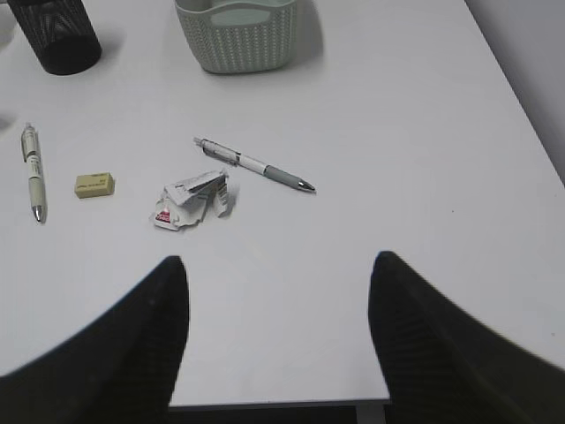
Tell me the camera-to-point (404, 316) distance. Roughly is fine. It's 93 mm away.
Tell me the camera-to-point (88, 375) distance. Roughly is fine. Its depth is about 67 mm.
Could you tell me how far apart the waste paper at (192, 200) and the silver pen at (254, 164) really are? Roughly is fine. About 75 mm.
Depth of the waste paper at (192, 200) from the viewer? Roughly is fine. It's about 403 mm away.
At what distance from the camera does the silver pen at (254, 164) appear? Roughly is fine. Around 438 mm.
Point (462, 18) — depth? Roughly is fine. Point (462, 18) sits about 586 mm away.
